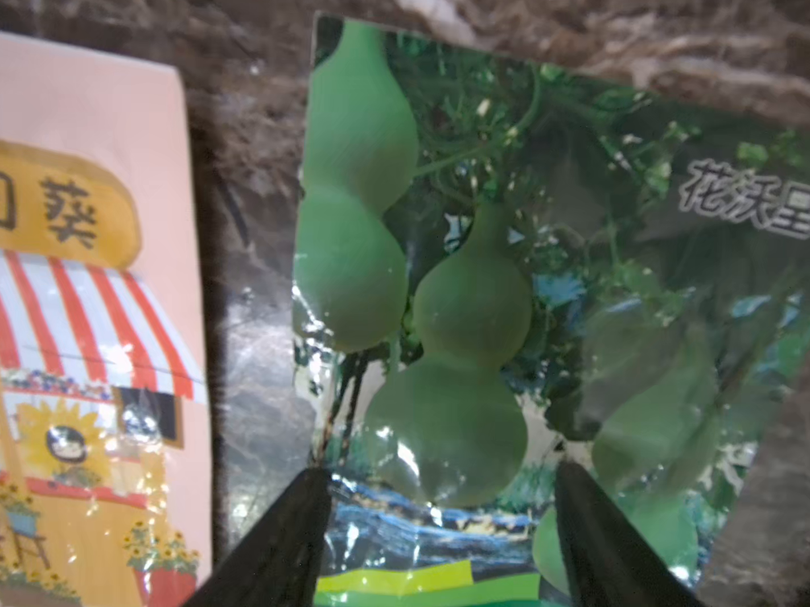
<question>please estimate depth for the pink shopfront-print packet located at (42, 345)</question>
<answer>approx. 93 millimetres</answer>
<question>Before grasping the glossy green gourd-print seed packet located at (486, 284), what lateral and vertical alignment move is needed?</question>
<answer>right 10 millimetres, up 48 millimetres</answer>
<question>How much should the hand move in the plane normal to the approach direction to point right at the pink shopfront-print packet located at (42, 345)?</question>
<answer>left 98 millimetres, up 31 millimetres</answer>
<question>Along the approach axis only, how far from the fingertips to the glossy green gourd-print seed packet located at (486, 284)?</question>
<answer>approx. 10 millimetres</answer>
